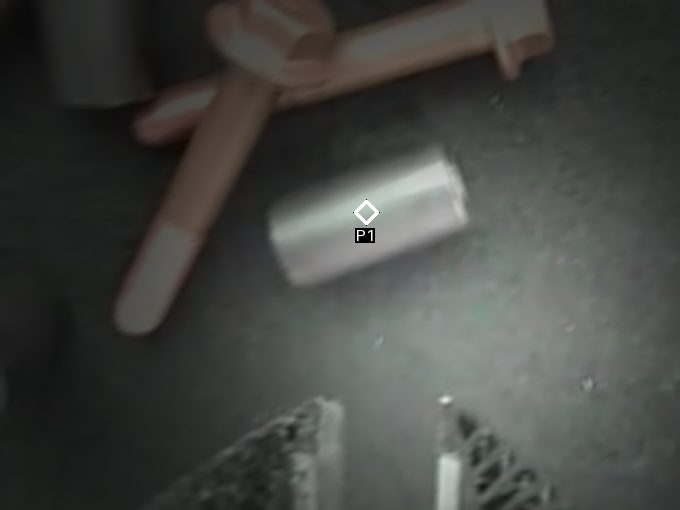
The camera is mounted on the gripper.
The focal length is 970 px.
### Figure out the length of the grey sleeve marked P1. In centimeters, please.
3.9

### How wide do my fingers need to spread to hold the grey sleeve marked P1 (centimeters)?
1.8

